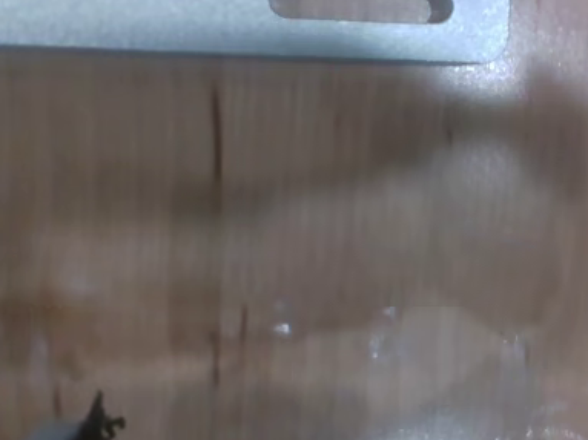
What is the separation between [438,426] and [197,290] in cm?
5.1

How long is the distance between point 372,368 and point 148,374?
3.9cm

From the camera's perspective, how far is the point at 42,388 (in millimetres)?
164

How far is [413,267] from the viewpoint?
0.165m

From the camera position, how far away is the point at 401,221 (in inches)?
6.42

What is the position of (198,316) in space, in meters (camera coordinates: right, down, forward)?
(-0.016, 0.017, 0.164)

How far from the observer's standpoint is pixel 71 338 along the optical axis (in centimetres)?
16.2

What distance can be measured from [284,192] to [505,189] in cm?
3.9

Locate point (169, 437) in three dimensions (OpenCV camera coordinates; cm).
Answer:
(-2.2, 3.8, 16.7)

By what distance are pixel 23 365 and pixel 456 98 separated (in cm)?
8.6

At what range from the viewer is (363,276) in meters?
0.164

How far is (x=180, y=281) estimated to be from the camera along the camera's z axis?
162 millimetres

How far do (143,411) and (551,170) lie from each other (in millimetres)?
83

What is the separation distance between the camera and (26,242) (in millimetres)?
159

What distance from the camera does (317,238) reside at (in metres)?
0.163

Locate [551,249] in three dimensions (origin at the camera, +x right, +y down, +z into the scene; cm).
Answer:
(4.7, 0.5, 16.6)

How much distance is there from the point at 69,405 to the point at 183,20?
0.069 metres

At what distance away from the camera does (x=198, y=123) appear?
0.515 feet
